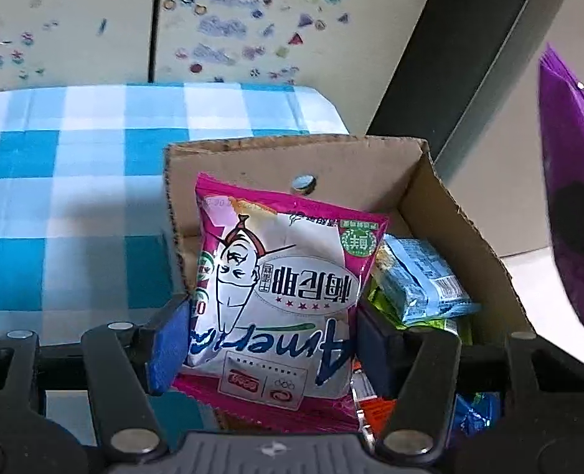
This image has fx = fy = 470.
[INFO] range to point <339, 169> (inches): 12
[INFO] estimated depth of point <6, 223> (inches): 11
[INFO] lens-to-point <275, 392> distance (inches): 6
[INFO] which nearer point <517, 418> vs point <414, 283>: point <517, 418>
